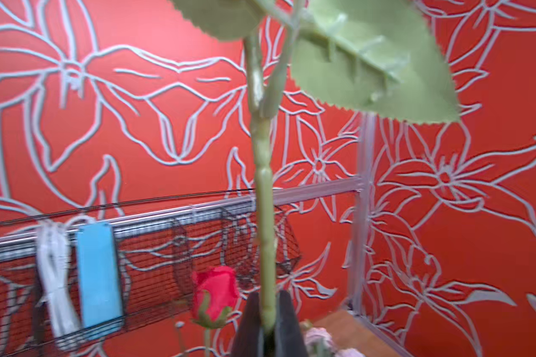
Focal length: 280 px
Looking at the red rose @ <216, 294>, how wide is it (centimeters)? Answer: ~5 centimeters.
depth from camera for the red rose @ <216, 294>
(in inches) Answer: ~12 inches.
